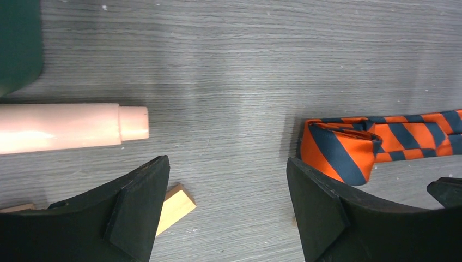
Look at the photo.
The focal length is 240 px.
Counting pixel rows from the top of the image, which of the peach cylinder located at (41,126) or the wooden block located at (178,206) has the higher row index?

The wooden block.

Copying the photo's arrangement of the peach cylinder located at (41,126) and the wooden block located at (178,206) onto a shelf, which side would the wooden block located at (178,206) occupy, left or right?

Right.

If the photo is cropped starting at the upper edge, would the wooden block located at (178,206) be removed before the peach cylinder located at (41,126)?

No.

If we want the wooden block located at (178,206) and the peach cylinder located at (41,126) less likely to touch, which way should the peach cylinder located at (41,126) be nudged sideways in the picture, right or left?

Left.

